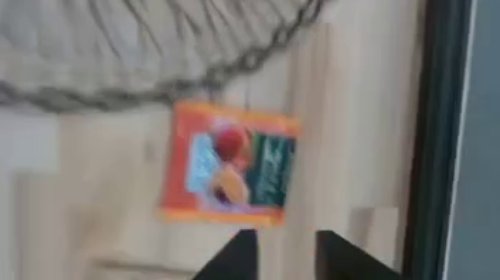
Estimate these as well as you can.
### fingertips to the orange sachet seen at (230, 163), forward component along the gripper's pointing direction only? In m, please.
0.145

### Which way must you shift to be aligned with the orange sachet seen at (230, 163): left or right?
left

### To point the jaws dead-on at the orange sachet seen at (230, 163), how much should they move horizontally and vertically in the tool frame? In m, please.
left by 0.017, then down by 0.034

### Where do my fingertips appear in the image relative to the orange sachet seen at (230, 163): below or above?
below

